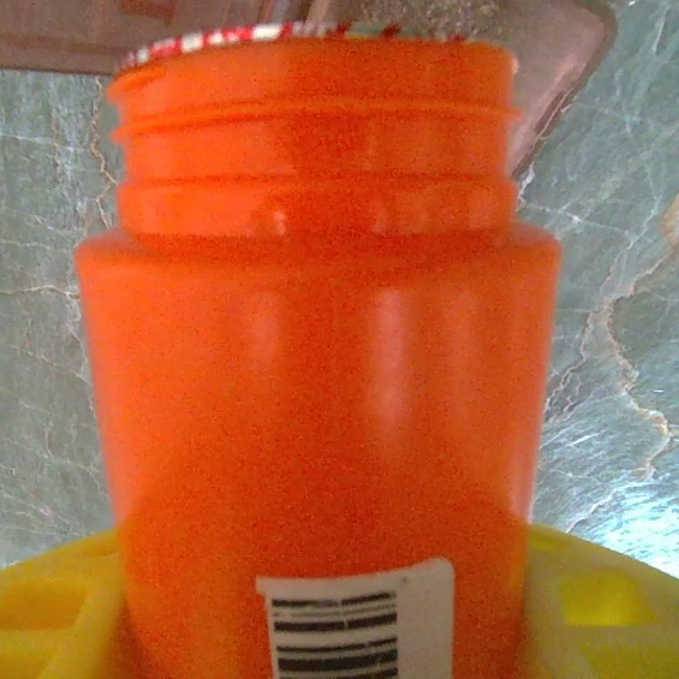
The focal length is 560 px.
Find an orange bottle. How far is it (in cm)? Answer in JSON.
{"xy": [320, 289], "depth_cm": 4.6}
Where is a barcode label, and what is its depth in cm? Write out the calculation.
Pixel: (379, 625)
Endpoints: (268, 618), (453, 618)
Span in pixels = 453 - 268 = 185 px
Physical span: about 1.9 cm
Depth = focal length * physical span / span in pixels = 560 * 1.9 / 185 = 5.8 cm
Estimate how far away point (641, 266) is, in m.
0.110
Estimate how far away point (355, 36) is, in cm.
4.7
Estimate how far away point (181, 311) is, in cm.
4.9
